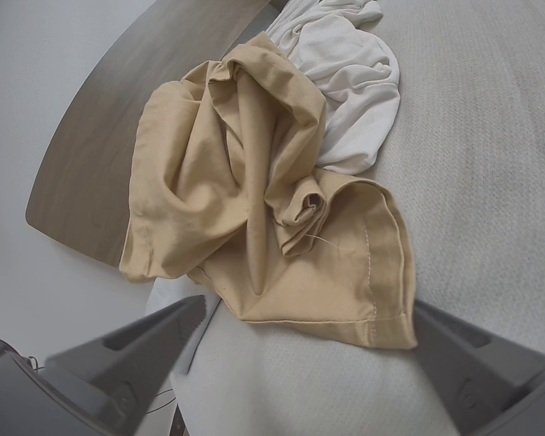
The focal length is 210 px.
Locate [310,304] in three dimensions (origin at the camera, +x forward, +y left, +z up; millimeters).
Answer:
(101, -19, -44)

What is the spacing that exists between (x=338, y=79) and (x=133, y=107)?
0.75 metres

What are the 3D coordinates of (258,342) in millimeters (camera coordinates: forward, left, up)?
(129, 11, -84)

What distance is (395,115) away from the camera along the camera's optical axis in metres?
0.10

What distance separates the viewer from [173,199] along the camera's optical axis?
0.10 metres

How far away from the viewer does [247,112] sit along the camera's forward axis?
0.11 m

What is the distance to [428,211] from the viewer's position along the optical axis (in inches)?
2.91

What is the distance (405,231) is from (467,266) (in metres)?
0.03

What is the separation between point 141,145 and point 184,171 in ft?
0.19

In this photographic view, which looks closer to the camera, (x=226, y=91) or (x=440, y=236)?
(x=440, y=236)

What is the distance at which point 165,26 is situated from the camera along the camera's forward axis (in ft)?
1.79

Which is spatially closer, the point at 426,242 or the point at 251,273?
the point at 426,242

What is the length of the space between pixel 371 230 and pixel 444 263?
37mm

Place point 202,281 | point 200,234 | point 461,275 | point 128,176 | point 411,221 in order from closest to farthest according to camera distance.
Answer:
point 461,275, point 411,221, point 200,234, point 202,281, point 128,176

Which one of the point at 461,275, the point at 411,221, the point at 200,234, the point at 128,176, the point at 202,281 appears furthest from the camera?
the point at 128,176

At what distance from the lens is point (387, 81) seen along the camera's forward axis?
9.7 cm

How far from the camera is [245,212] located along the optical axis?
122 mm

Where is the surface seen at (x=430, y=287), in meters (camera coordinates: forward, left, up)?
(0.065, -0.060, -0.029)

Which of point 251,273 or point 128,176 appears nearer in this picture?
point 251,273

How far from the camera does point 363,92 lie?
0.11 metres

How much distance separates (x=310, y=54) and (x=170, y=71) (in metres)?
0.72

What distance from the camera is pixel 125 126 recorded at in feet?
1.89

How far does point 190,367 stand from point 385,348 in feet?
0.71
